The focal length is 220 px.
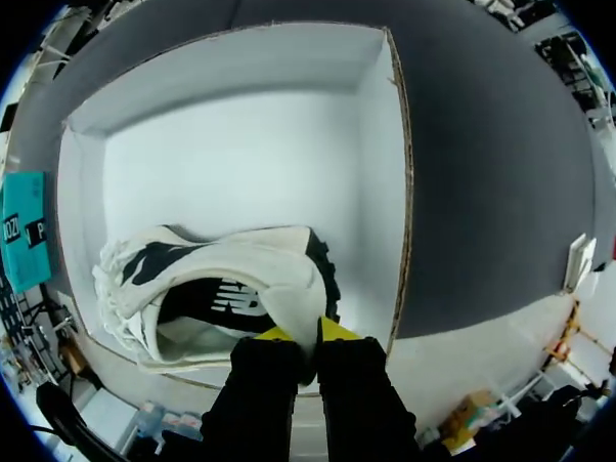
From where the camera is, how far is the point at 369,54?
0.129m

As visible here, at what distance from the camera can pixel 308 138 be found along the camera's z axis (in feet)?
0.688

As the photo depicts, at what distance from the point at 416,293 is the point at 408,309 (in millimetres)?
24

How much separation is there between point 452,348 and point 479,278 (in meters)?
0.132

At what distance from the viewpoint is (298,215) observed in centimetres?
22.1

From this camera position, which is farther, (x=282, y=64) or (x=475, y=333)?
(x=475, y=333)

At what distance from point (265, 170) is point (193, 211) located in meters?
0.094

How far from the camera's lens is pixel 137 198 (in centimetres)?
21.8

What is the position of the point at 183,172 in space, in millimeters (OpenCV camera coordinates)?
(-144, -68, 214)

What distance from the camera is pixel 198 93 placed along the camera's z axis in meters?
0.189

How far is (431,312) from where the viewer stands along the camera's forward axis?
0.244m

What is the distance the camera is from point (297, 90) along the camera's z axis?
200 mm

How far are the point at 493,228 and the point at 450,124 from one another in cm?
15.9

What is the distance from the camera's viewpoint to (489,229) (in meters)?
0.226

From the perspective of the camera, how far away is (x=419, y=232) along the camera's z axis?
22.7 cm

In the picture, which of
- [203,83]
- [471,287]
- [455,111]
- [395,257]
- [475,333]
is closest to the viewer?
[395,257]

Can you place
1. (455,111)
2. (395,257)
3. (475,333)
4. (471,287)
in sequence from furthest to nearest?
(475,333) > (471,287) > (455,111) > (395,257)

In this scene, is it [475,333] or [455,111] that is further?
[475,333]

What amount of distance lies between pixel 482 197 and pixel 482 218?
29 millimetres

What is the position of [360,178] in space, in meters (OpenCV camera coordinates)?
(0.054, -0.054, 0.215)

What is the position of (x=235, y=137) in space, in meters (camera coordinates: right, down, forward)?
(-0.078, -0.101, 0.209)

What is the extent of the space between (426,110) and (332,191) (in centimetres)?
16.0
